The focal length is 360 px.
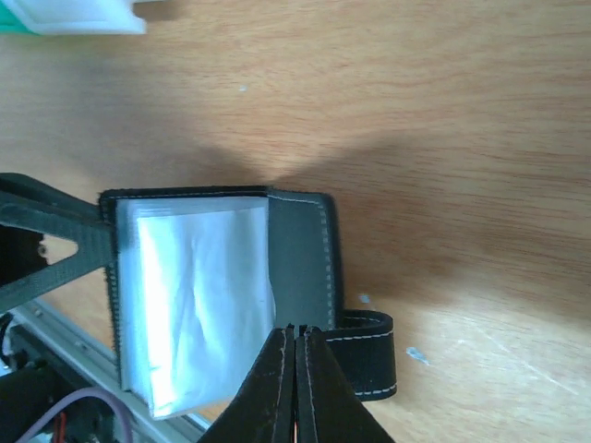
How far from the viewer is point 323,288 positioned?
0.427ft

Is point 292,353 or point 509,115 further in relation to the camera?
point 509,115

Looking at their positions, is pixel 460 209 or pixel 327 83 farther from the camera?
pixel 327 83

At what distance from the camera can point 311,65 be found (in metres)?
0.159

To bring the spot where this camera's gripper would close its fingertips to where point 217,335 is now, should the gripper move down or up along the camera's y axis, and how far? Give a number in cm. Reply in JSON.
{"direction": "down", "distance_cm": 1.9}

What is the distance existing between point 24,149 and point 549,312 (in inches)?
17.00

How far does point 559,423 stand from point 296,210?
0.377ft

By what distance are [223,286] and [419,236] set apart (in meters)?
0.087

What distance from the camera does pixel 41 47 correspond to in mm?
309

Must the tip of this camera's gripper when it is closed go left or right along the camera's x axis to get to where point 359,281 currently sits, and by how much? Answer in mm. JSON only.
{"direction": "right", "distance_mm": 28}

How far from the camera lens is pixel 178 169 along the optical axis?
0.219 meters

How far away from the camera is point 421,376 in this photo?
14.6cm

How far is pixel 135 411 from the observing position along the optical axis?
11.08 inches

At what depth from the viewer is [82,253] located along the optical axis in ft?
0.500

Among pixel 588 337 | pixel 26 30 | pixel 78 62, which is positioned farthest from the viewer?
pixel 78 62

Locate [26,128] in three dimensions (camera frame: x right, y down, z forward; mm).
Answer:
(-256, -87, 345)

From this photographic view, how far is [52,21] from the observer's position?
0.219 m

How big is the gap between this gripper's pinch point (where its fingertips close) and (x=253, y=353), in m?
0.081

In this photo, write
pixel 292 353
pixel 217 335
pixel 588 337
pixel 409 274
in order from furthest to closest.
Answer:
pixel 217 335 > pixel 409 274 > pixel 588 337 > pixel 292 353

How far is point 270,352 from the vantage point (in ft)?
0.253

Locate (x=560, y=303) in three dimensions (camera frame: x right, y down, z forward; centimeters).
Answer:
(8.6, 2.7, 11.6)

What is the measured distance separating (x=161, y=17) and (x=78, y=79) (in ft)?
0.359

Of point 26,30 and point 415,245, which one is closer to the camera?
point 415,245

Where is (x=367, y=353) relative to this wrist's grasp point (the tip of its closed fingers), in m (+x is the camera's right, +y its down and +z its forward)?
(0.023, 0.009, 0.018)

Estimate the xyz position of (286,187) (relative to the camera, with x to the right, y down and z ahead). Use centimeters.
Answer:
(-0.3, -1.5, 17.4)

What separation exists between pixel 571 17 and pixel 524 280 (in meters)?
0.082
